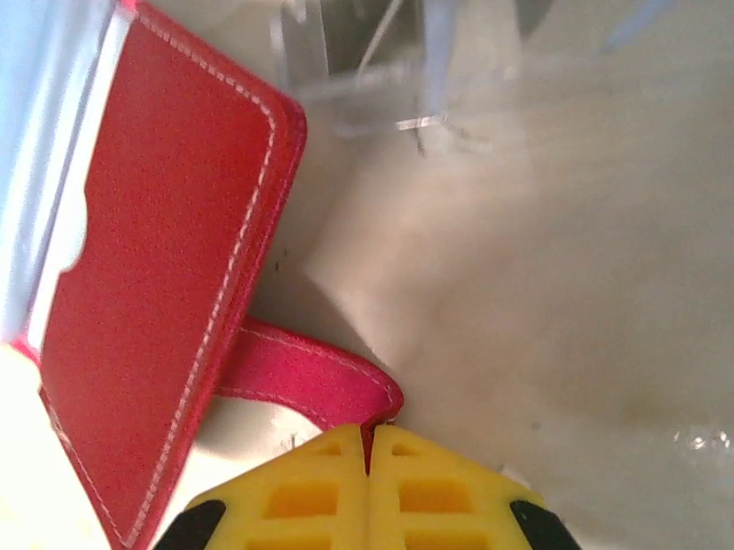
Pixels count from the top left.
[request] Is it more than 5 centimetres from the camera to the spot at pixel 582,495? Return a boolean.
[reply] True
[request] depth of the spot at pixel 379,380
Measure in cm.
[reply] 9.8 centimetres.
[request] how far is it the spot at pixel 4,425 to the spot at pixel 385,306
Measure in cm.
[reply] 13.8 centimetres.
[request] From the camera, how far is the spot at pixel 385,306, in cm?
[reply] 9.6 centimetres.
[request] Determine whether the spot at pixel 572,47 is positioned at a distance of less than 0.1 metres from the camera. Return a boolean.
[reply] True
